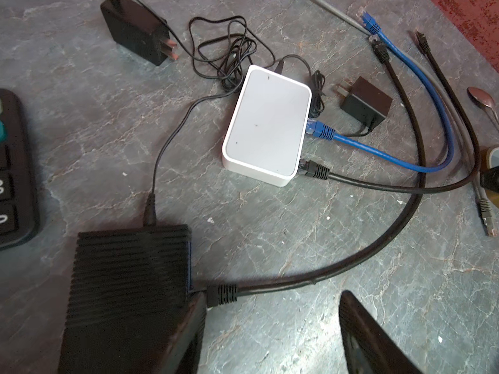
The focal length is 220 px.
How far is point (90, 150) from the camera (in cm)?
18.0
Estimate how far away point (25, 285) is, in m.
0.143
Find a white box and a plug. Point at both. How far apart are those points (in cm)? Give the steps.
White box: at (264, 136), depth: about 19.9 cm
Plug: at (139, 32), depth: about 19.4 cm
Difference across the image: about 14.3 cm
Depth difference = 19.9 - 19.4 = 0.5 cm
Total distance = sqrt(difference across the image^2 + depth difference^2) = sqrt(14.3^2 + 0.5^2) = 14.3 cm
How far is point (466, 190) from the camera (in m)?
0.280
